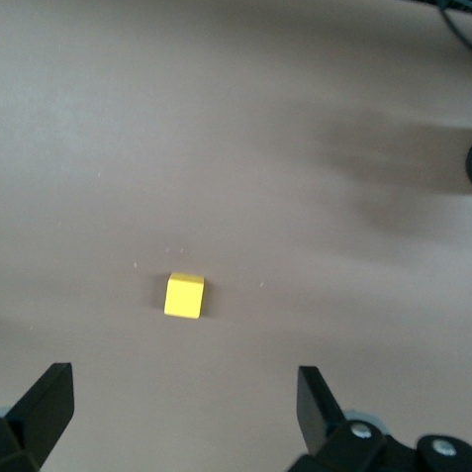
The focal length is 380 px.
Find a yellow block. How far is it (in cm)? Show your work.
Location: (184, 296)
Endpoints: (181, 316), (187, 274)
Size in pixels = √((187 − 181)² + (316 − 274)²) = 42 px
True size ≈ 5.9 cm
Depth = focal length × true size / size in pixels = 380 × 5.9 / 42 = 53.4 cm
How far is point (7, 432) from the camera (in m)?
0.107
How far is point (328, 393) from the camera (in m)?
0.124
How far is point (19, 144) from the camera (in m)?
0.567
